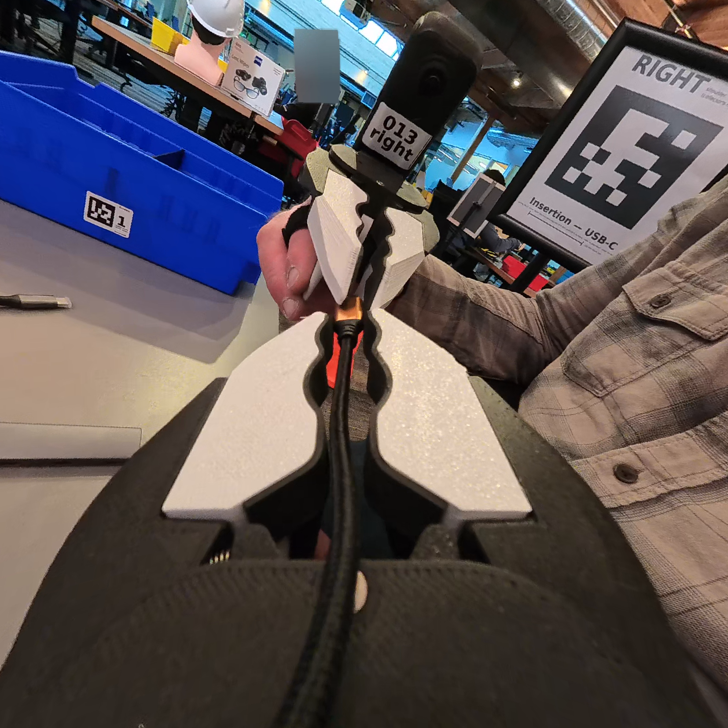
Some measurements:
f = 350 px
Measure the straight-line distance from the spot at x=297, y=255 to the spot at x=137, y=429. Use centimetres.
Straight line: 14.6cm.
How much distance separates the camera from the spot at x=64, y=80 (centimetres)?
38.8cm.
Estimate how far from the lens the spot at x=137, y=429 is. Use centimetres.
I'd say 21.5cm.
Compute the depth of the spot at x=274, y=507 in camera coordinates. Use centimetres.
The depth is 6.7cm.
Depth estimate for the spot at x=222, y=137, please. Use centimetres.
Approximately 254.7cm.
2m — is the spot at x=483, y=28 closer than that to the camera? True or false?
False.
